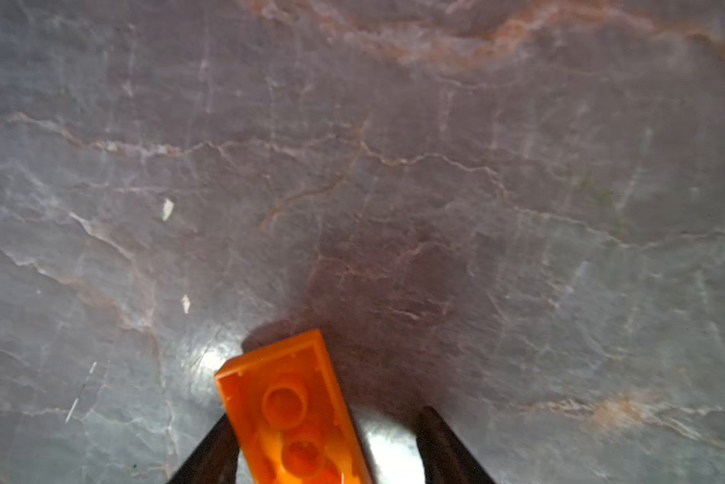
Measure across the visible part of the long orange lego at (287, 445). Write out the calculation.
True size ≈ 3.3 cm
Edges: (246, 460), (352, 423)
Size in pixels = √((352 - 246)² + (460 - 423)²) = 112 px
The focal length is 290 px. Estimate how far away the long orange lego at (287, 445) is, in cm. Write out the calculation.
Distance = focal length × true size / size in pixels = 290 × 3.3 / 112 = 8.5 cm
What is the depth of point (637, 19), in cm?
7.9
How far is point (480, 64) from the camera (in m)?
0.083
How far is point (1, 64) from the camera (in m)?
0.091
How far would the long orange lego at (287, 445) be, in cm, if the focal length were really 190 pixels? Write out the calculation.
Distance = focal length × true size / size in pixels = 190 × 3.3 / 112 = 5.6 cm
